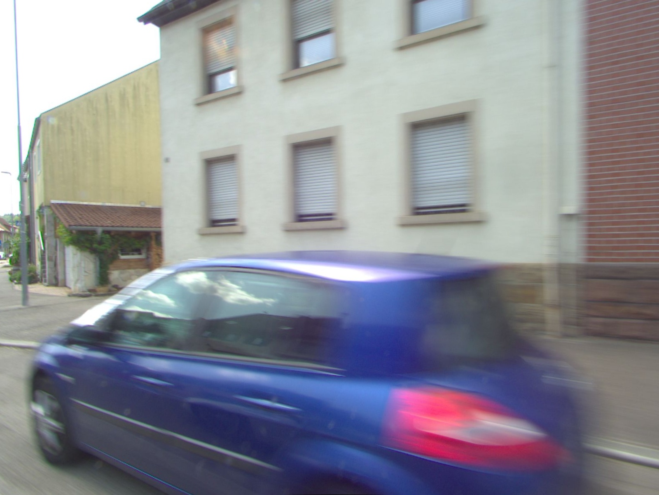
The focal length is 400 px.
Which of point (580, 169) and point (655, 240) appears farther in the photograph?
point (580, 169)

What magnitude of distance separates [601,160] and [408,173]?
278cm

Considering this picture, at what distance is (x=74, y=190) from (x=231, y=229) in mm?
12537

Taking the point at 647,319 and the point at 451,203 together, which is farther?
the point at 451,203

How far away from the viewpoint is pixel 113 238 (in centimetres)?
1382

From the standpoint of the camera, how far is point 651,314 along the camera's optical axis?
5.21m

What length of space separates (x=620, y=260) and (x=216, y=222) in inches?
312

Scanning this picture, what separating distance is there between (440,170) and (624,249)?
2.84 metres

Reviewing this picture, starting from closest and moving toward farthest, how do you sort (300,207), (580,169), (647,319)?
1. (647,319)
2. (580,169)
3. (300,207)

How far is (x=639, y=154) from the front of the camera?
534 centimetres

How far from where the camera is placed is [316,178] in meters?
8.13

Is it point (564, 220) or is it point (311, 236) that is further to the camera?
point (311, 236)

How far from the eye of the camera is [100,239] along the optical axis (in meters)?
13.3

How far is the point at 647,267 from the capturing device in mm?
5259

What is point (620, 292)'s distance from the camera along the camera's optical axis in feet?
17.7

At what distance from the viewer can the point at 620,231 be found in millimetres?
5445

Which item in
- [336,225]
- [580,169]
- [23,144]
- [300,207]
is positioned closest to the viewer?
[580,169]

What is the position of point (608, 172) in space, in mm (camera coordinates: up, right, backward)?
(980, 3815, -5494)

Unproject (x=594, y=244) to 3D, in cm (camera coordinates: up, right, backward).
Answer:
(4, 369, -559)

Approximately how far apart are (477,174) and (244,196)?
4915 millimetres

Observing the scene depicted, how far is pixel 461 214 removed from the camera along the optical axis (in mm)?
6464

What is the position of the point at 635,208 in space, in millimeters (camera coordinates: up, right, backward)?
(506, 4091, -5367)

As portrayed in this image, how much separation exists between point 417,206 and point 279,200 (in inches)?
114
